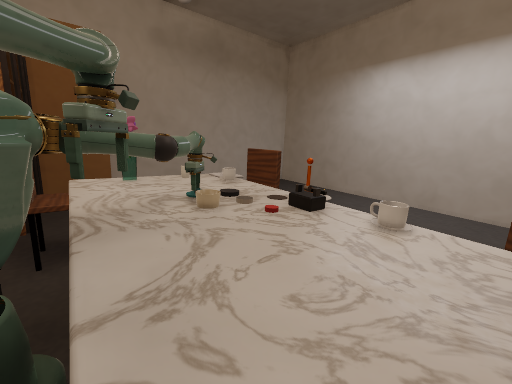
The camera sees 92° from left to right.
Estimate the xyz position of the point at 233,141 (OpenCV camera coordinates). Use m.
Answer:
(-0.531, -1.193, 5.798)

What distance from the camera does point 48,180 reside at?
3726mm

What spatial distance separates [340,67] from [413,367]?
231.12 inches

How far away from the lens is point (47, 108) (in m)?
3.57

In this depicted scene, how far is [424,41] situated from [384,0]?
38.05 inches

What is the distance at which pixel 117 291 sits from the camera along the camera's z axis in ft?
1.43

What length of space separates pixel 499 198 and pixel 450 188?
569 mm

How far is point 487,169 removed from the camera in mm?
3488

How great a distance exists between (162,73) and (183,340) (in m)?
5.19

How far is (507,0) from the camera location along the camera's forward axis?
10.481 feet

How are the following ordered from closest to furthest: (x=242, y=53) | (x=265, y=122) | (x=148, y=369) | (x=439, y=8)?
(x=148, y=369)
(x=439, y=8)
(x=242, y=53)
(x=265, y=122)

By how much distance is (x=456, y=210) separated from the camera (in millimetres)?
3813

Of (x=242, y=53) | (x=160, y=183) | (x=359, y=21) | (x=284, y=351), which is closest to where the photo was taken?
(x=284, y=351)

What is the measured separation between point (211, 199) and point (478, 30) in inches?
185.54

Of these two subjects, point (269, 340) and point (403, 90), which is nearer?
point (269, 340)

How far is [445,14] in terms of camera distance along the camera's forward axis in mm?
3715

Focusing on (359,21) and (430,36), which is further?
(359,21)

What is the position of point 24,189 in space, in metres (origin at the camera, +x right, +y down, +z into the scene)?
(-0.606, -0.007, 0.642)

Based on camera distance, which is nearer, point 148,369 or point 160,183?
point 148,369

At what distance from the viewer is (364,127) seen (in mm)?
4882

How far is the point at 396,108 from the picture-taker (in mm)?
4379

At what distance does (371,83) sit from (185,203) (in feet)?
16.13

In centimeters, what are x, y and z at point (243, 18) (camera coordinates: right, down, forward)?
(-25.0, -347.1, 491.2)
